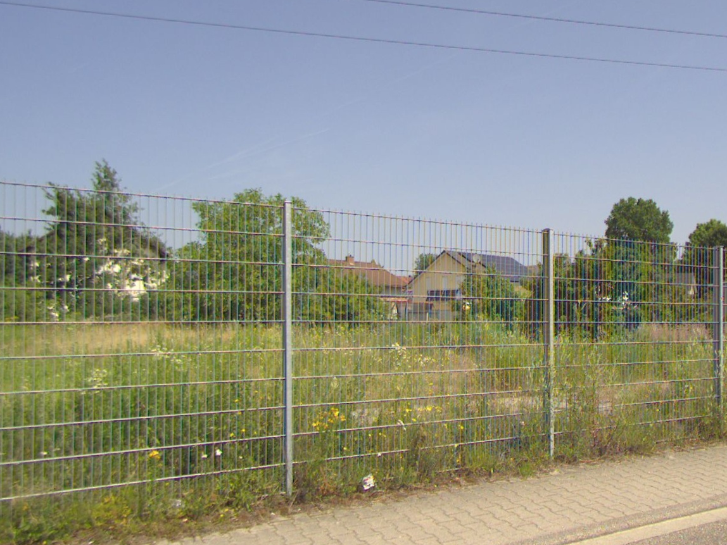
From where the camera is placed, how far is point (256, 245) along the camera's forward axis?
28023mm

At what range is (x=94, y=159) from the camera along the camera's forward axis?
1746 inches

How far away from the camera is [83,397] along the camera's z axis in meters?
5.43

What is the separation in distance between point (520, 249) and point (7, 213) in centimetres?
383

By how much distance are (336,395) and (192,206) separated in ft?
90.8

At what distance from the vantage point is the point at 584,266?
16.7 meters

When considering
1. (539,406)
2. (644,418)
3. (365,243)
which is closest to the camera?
(365,243)

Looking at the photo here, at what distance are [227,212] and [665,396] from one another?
2433cm

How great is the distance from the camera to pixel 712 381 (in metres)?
6.59

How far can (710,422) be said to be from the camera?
645 cm

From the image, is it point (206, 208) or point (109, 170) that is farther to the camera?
point (109, 170)

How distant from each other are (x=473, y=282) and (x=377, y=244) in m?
15.0

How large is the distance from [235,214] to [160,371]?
24433 millimetres

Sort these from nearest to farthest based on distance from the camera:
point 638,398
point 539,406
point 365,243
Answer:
1. point 365,243
2. point 539,406
3. point 638,398

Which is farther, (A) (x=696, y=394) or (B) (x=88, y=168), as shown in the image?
(B) (x=88, y=168)

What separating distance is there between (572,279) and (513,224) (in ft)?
43.3

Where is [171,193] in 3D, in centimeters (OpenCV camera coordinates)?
(-127, -51, 440)

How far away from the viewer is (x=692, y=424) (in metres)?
6.44

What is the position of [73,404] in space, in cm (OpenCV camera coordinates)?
(-228, 102, 526)

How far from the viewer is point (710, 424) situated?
6468mm

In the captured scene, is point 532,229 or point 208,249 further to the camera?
point 208,249

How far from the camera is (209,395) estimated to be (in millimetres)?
4722

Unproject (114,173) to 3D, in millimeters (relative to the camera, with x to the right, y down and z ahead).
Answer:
(-16439, -6291, 44562)
